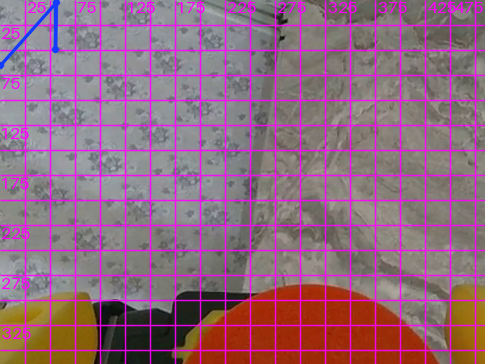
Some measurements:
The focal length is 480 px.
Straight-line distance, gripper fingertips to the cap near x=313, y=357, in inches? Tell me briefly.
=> Close to 0.5 inches.
